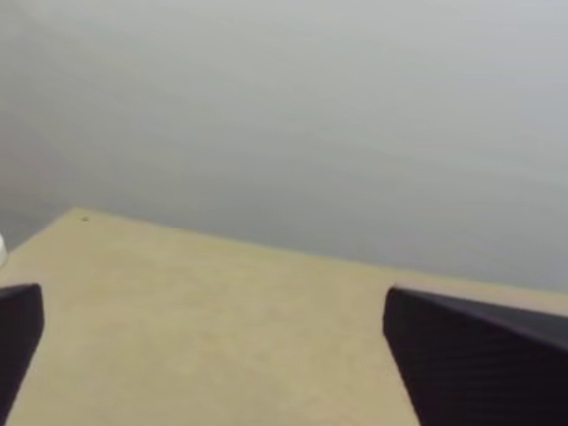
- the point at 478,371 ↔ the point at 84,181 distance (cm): 69.3
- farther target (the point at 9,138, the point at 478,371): point at 9,138
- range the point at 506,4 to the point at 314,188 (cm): 31.5
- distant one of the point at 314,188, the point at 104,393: point at 314,188
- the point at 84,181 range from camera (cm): 71.1
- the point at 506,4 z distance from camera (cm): 59.8
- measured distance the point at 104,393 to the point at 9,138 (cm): 55.1
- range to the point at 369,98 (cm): 64.7
